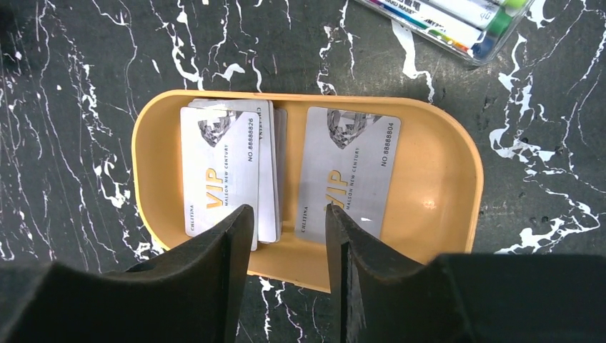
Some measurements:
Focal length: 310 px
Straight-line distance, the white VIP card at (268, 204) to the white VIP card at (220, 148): 4.3 centimetres.
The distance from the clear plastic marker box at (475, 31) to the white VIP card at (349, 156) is 8.7 centimetres.
